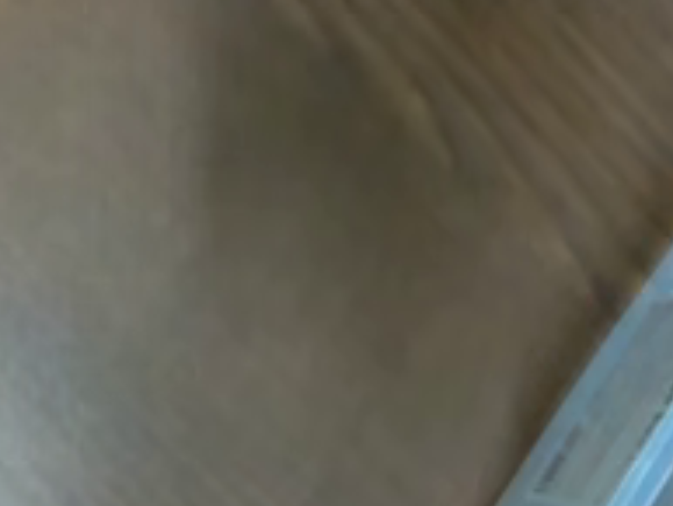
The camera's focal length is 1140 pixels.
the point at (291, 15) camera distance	0.397 metres.
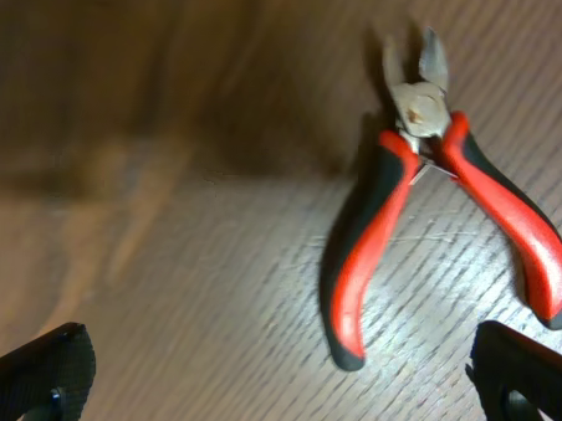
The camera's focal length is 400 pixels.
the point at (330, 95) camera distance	0.123 metres.
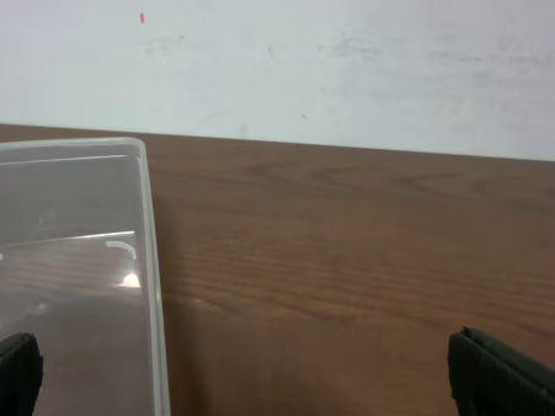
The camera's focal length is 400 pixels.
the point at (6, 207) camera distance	0.352 metres.
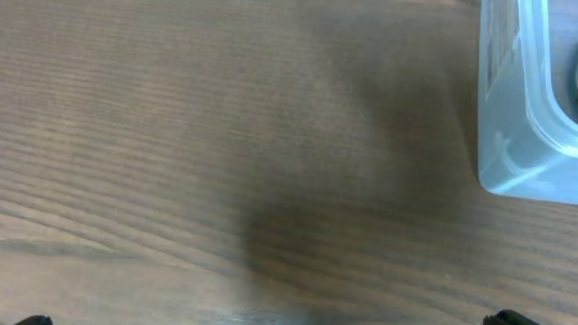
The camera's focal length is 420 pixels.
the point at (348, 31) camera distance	0.257 metres.
